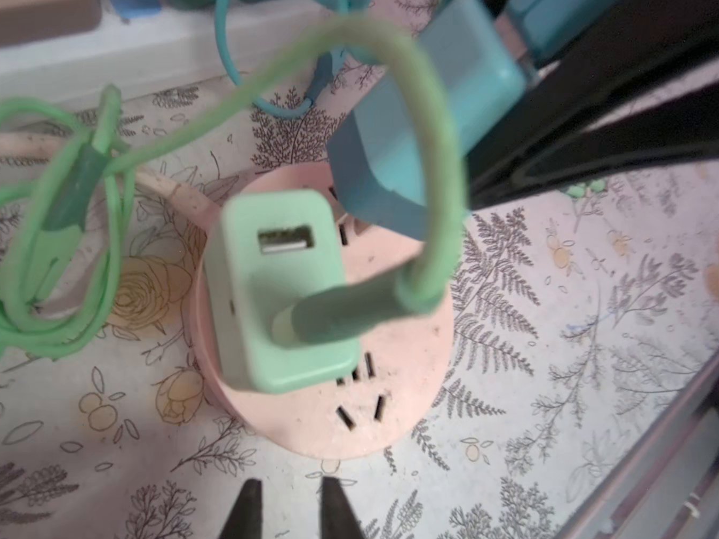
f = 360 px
closer one? the point at (487, 75) / the point at (138, 523)
the point at (487, 75)
How far is the point at (568, 448) from where the picture was taken? No need to be exact.
8 in
What's the z-distance of the point at (160, 404) from the camera? No need to be exact.
5 in
Can you tell how far the point at (633, 259) is from the camera? No need to be exact.
11 in
Kindly provide the distance between the point at (633, 259) and the point at (568, 448). No need to be exact.
5 in
Which one is closer to the lens, the point at (214, 170) or the point at (502, 95), in this image?
the point at (502, 95)
For the log: distance between the point at (160, 404) and the point at (214, 170)? No need to be exact.
4 in
